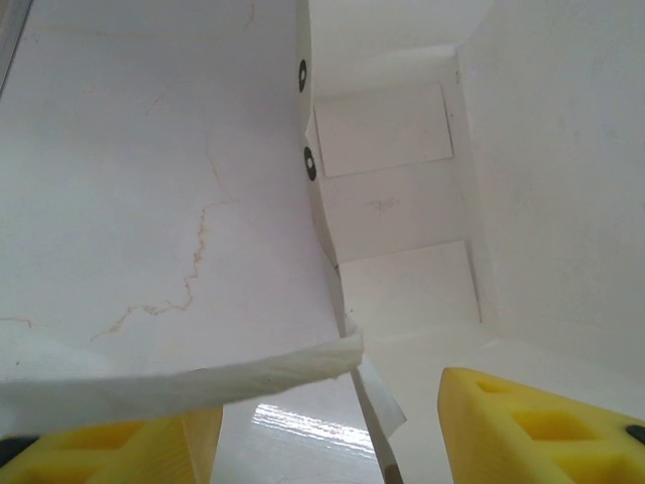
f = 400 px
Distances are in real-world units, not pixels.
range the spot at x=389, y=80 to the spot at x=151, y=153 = 21.0 cm.
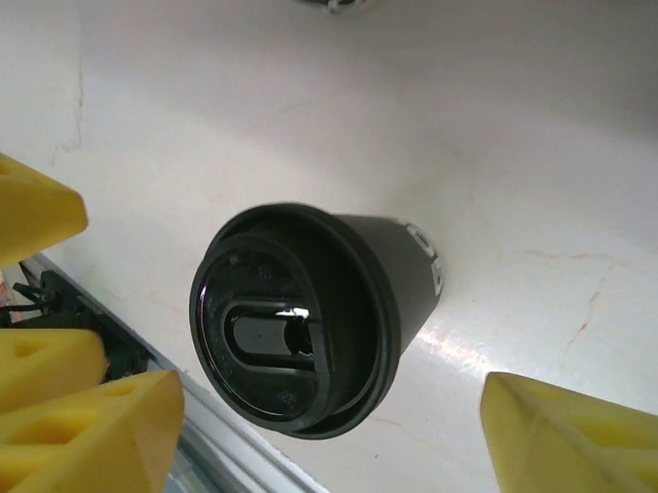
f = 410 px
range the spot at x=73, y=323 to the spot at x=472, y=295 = 40.1 cm.
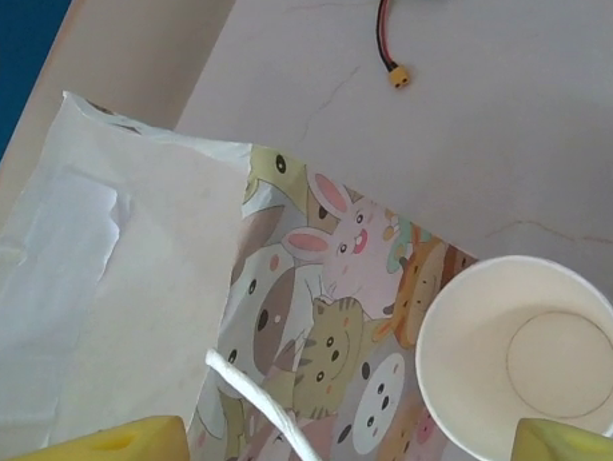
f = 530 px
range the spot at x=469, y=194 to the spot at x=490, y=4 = 15.7 cm.
